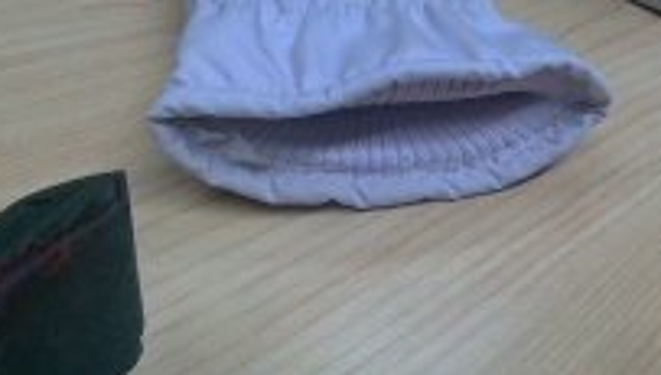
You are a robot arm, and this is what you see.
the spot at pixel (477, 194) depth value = 0.192 metres
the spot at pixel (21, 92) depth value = 0.210 metres
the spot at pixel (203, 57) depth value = 0.173 metres
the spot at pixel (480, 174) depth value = 0.189 metres
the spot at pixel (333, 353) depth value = 0.148 metres
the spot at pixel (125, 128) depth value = 0.201 metres
